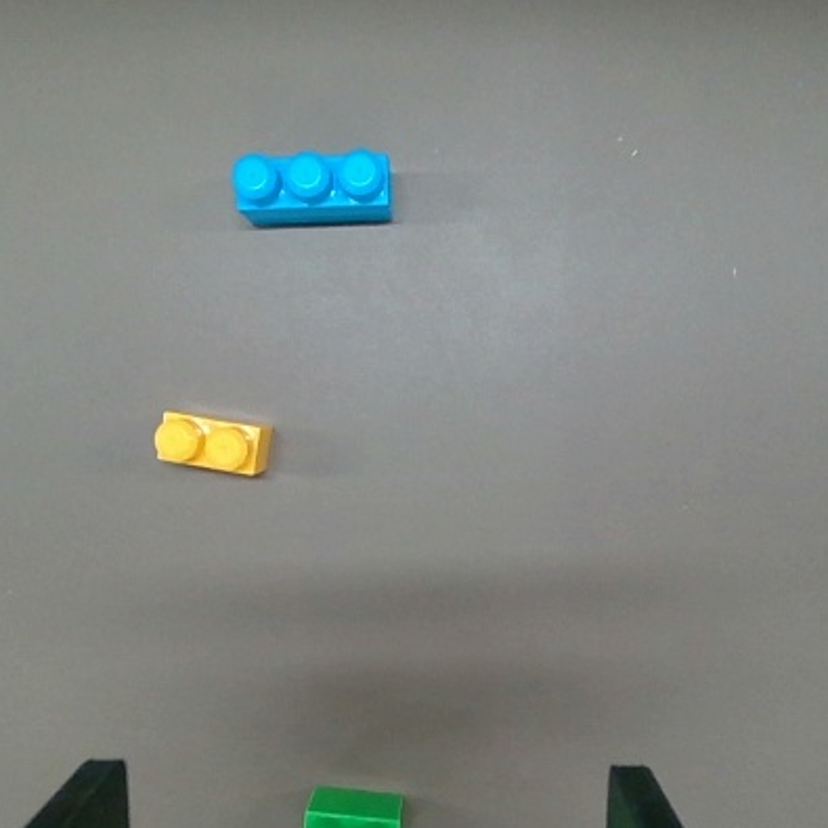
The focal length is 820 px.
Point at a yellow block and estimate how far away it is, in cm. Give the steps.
Position in the image: (204, 443)
Edges: (156, 435), (266, 452)
Apparent span = sqrt((266 - 156)^2 + (452 - 435)^2) = 111 px
Actual span ≈ 6.8 cm
Distance = focal length * actual span / apparent span = 820 * 6.8 / 111 = 50.2 cm
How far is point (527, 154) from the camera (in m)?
0.530
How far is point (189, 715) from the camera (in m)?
0.564
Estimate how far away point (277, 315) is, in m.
0.541
